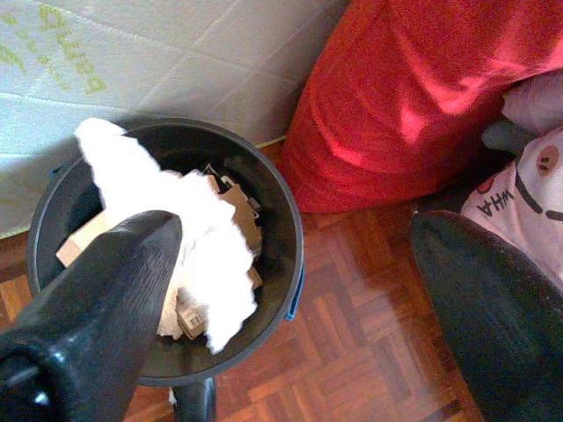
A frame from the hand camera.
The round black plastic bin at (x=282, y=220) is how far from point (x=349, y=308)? My estimate is 34.8 centimeters.
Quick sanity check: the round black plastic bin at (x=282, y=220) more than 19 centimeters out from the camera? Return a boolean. True
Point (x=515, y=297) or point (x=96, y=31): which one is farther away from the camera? Point (x=96, y=31).
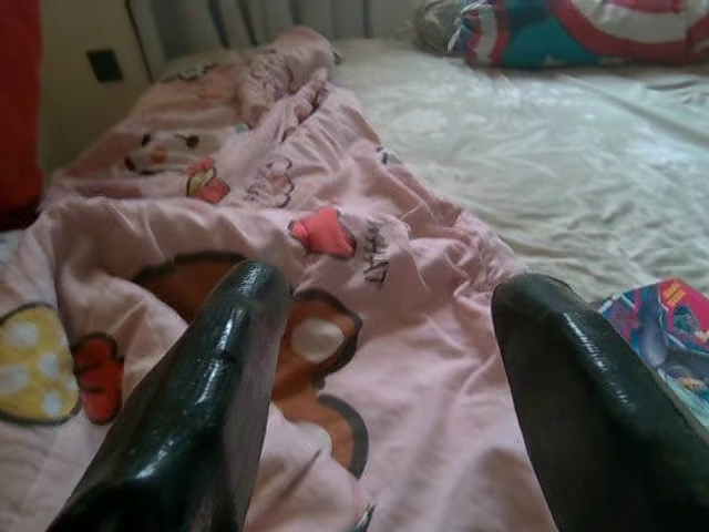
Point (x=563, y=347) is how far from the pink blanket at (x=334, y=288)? My estimate is 31.0 centimeters.
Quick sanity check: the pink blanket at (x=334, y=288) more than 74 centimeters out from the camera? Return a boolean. False
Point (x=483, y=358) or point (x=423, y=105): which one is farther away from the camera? Point (x=423, y=105).
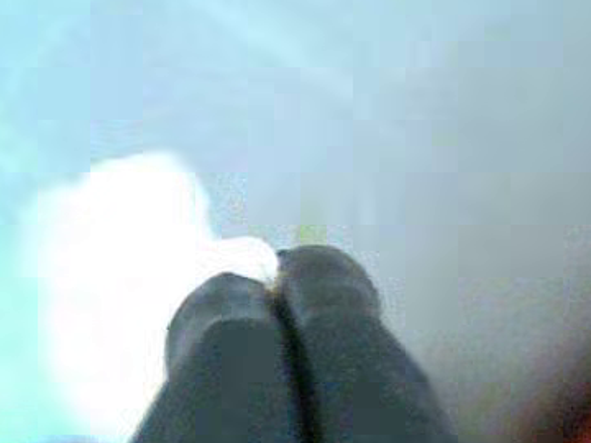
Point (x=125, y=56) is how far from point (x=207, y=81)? My estimate is 3.5 centimeters.
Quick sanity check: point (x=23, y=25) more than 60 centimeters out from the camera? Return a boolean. False
